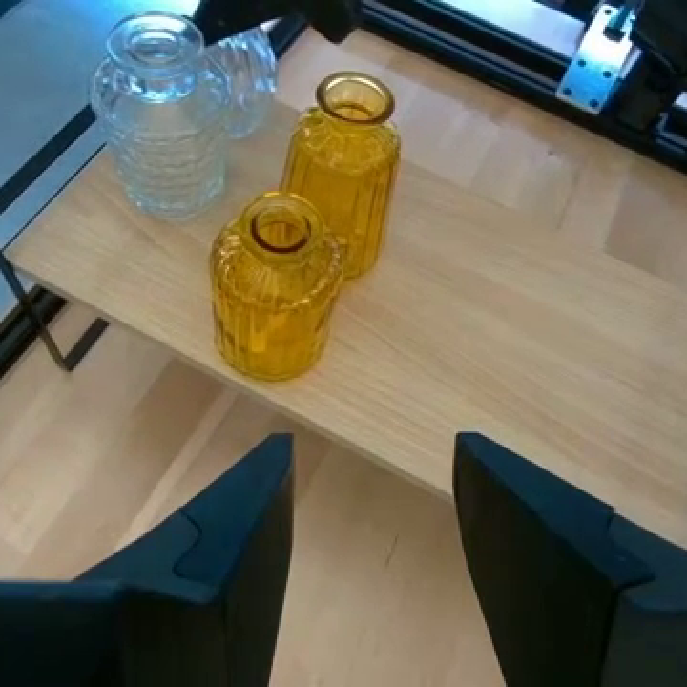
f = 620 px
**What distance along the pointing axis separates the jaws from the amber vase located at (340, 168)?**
20.6 cm

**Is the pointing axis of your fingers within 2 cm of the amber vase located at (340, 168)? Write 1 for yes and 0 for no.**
0

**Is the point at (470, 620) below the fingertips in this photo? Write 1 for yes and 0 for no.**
1

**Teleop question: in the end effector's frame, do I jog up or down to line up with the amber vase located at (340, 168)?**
up

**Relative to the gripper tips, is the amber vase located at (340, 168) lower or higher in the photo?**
higher

